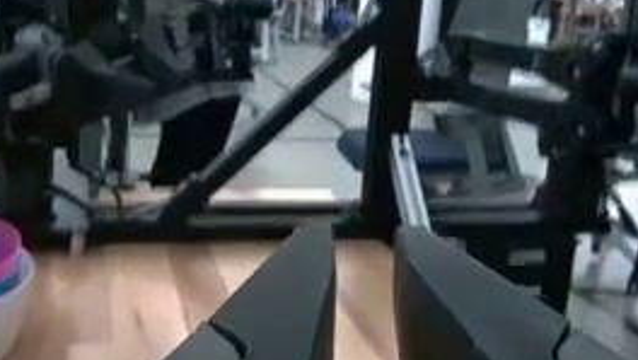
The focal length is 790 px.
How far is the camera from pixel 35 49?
0.59 meters

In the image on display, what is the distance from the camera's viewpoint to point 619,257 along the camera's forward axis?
340.6 centimetres

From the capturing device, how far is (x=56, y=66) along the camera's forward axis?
1.851 feet

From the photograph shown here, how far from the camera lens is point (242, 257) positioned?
2.465 feet

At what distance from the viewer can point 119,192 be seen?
855 mm

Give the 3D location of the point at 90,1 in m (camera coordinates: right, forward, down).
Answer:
(-0.177, 0.594, -0.139)

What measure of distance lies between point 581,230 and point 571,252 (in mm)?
30

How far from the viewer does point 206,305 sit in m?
0.64

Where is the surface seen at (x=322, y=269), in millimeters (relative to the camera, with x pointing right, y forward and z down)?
(0, 90, 10)

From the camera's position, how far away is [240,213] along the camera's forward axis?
0.84 m

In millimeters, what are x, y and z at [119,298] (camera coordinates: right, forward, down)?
(-164, 643, 96)

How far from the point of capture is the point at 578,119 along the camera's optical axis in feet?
2.94

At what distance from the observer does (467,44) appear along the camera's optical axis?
3.399 feet

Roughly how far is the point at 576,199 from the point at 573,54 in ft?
0.55
